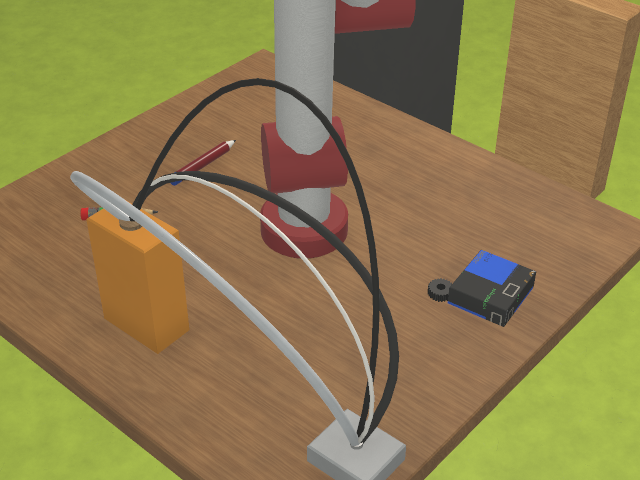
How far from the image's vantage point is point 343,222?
1.309 meters

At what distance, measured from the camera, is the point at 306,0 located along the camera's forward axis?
1080 mm

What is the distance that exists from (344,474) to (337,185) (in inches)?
15.29

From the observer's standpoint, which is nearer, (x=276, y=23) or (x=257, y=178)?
(x=276, y=23)

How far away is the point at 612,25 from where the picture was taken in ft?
8.550

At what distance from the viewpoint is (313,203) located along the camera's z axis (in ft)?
4.191

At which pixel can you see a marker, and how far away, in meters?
[206, 158], 1.450 meters

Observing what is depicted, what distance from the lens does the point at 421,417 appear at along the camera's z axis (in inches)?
43.45

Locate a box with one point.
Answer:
(491, 288)

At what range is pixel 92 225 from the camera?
3.673ft

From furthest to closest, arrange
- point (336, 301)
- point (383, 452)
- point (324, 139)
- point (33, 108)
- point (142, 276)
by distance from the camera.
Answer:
point (33, 108)
point (324, 139)
point (142, 276)
point (383, 452)
point (336, 301)

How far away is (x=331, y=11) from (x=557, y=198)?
1.540 ft

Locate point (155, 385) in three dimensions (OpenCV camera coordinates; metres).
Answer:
(-0.182, 0.161, 1.138)

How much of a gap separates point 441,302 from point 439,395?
150 millimetres

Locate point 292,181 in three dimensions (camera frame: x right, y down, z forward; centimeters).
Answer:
(-3.3, -7.0, 123.8)

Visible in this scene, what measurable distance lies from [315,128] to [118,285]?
0.290 metres

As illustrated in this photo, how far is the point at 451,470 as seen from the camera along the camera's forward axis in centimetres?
221.7

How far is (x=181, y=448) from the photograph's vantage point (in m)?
1.070
